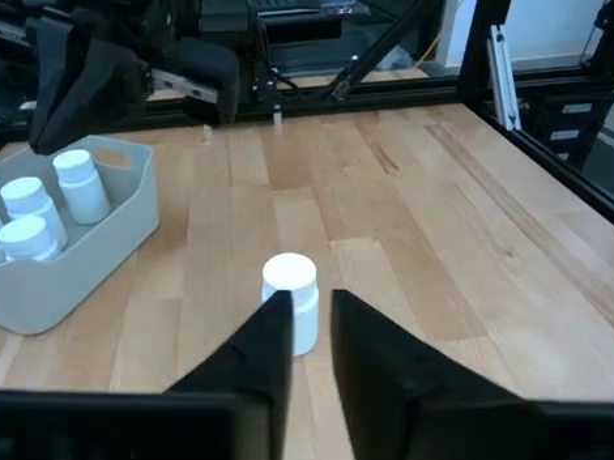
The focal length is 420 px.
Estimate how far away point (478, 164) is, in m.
0.51
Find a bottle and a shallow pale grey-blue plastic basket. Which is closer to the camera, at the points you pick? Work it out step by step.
Bottle: pixel (80, 182), depth ≈ 41.9 cm
Shallow pale grey-blue plastic basket: pixel (25, 293), depth ≈ 31.0 cm
Depths: 31.0 < 41.9
Answer: shallow pale grey-blue plastic basket
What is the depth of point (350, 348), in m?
0.08
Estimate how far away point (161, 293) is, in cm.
36.9
